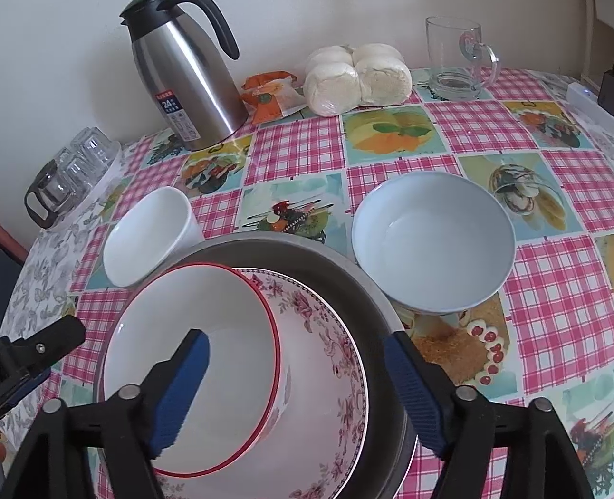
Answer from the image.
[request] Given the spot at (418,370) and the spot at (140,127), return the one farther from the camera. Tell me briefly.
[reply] That's the spot at (140,127).
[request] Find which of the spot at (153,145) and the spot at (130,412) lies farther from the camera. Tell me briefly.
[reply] The spot at (153,145) is farther.
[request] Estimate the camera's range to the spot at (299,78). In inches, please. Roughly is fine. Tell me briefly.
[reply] Roughly 17 in from the viewpoint.
